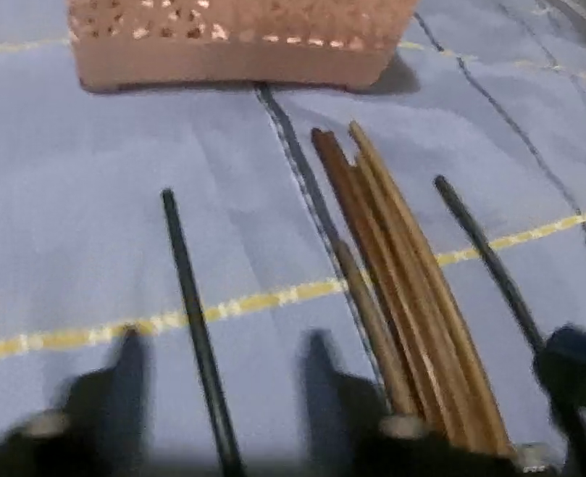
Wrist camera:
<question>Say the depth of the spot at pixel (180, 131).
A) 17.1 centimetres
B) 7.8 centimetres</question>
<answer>A</answer>
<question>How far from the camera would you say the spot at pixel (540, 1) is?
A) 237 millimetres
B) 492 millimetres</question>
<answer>B</answer>
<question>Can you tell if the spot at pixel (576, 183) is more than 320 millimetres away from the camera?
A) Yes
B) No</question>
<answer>B</answer>
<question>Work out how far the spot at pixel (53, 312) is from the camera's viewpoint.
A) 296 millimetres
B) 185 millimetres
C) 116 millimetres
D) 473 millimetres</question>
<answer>C</answer>
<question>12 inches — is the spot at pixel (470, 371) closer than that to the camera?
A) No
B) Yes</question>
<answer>B</answer>
